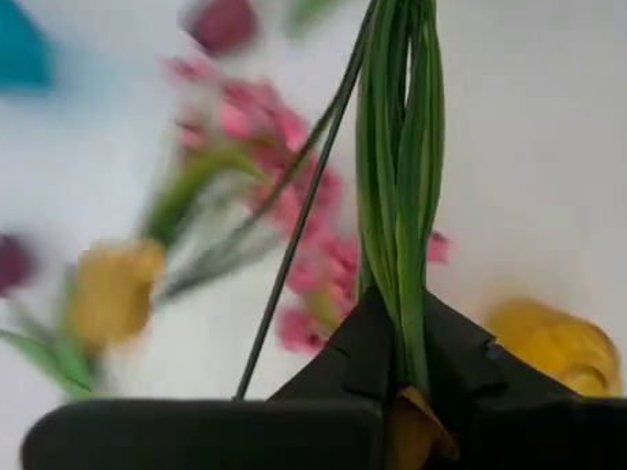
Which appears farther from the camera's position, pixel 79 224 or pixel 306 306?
pixel 79 224

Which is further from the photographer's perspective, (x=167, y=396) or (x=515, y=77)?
(x=167, y=396)

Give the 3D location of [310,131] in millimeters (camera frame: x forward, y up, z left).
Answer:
(337, 78, 1)

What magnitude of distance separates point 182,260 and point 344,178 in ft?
0.47

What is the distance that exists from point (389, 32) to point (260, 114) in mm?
248

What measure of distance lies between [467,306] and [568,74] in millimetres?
196

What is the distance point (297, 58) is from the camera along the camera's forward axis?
334 mm

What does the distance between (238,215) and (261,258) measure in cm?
3.8

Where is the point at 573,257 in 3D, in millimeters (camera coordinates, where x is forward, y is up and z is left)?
(337, -18, -209)

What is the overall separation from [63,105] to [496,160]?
0.33 meters

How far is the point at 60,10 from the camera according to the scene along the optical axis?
0.34 metres

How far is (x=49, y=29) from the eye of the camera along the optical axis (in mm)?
346

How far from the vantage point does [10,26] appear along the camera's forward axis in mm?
284

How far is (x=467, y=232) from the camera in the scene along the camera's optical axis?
34.1cm

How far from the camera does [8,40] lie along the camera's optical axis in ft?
0.92

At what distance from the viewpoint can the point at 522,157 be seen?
33.2 centimetres

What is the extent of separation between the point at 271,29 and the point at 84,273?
237mm

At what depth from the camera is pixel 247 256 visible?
0.35 metres

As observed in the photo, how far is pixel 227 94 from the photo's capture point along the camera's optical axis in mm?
341

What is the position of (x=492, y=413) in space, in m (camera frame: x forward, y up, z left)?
(0.052, -0.022, -0.022)
